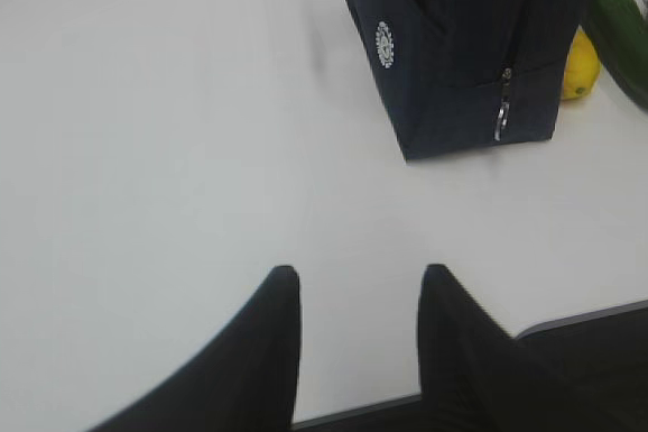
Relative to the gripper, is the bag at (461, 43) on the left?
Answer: No
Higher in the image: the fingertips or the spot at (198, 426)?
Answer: The fingertips
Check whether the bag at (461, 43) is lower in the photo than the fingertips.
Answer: No
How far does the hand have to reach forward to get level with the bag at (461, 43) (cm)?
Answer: 25.2 cm
